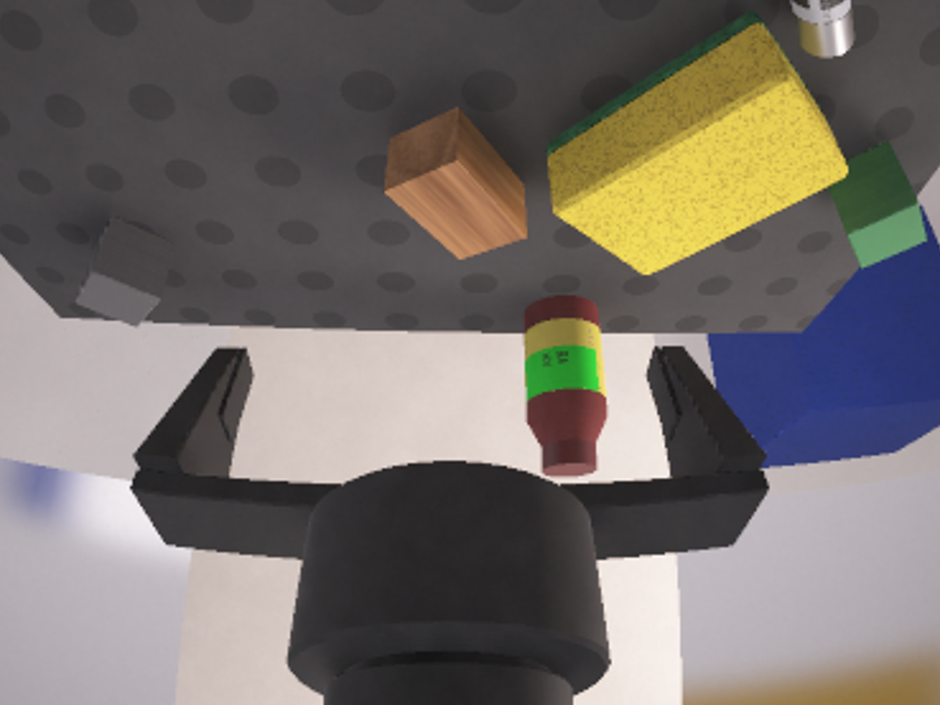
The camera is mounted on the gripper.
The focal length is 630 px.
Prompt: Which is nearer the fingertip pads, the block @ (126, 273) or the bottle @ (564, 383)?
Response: bottle

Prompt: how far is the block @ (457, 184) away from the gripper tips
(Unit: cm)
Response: 9.0

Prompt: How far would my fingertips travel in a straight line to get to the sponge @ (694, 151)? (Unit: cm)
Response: 11.2

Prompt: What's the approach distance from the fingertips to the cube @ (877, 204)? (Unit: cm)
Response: 8.5

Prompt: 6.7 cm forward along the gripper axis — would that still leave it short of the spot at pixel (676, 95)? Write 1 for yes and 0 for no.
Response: 1

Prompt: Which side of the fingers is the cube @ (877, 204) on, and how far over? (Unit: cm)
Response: 18.5 right

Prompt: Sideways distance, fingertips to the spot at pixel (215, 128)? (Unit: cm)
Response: 9.8 left

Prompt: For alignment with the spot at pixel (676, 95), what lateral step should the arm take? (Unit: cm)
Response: 7.8 right

